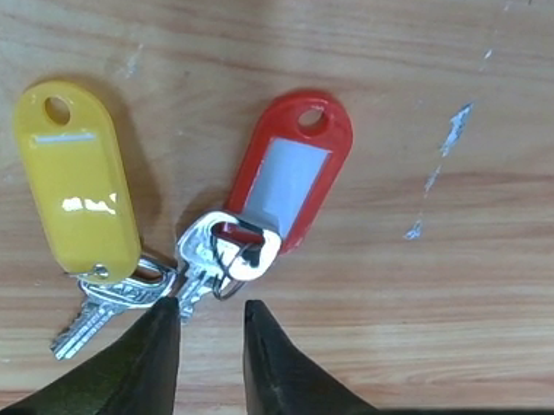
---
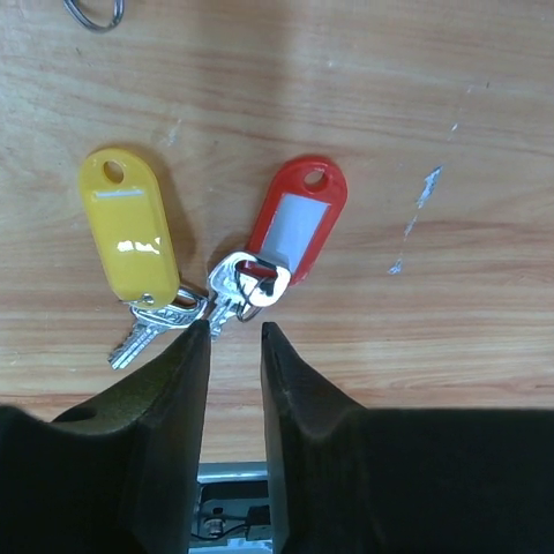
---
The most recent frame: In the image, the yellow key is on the left.
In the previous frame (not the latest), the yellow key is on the left.
